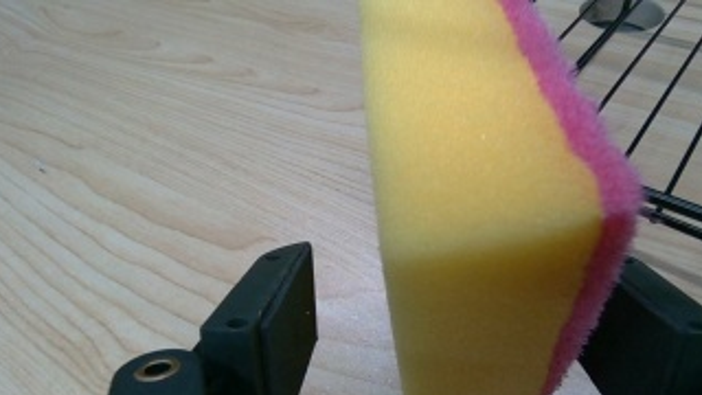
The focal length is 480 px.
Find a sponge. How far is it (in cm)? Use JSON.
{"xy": [507, 189], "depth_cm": 5.3}
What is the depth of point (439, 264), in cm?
5.3
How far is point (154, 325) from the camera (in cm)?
17.8
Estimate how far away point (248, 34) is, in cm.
31.2
